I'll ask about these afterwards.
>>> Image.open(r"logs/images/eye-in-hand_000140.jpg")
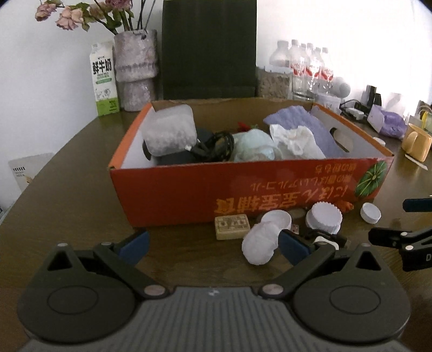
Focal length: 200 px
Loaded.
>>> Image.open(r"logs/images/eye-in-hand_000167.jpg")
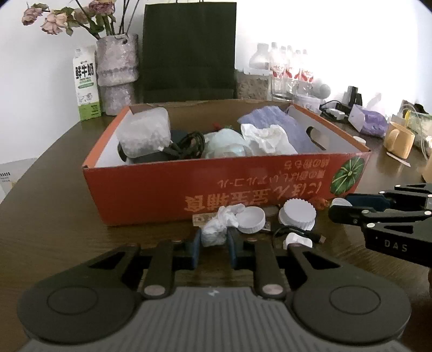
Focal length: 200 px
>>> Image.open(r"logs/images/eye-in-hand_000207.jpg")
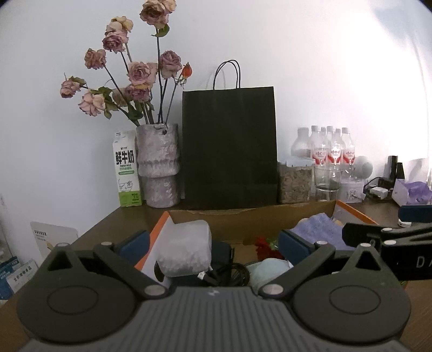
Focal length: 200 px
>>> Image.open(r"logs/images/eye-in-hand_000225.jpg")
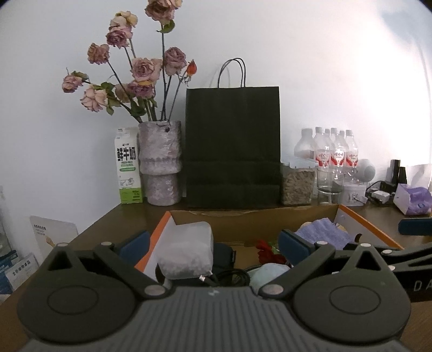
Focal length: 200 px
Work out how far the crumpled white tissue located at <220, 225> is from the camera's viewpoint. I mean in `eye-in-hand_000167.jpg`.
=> 14.6 cm
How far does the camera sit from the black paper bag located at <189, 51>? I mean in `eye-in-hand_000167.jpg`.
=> 46.0 cm
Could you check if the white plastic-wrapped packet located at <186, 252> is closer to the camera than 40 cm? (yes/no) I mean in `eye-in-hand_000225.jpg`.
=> yes
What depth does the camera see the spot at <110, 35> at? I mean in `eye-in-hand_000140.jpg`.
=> 47.2 cm
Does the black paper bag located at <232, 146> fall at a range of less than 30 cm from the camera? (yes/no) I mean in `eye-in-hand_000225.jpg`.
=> no
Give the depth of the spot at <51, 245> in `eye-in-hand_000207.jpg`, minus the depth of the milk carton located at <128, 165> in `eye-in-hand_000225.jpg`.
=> 22.4 cm
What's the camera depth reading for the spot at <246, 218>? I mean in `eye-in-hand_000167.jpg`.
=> 18.8 cm
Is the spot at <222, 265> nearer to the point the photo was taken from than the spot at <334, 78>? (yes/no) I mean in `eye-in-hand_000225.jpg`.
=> yes
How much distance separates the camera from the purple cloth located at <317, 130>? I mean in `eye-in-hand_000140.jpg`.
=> 27.7 cm
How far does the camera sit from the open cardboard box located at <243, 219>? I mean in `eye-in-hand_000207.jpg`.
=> 35.1 cm
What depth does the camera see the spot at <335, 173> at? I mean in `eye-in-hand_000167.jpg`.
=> 20.7 cm
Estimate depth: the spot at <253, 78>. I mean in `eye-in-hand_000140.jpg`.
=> 50.0 cm
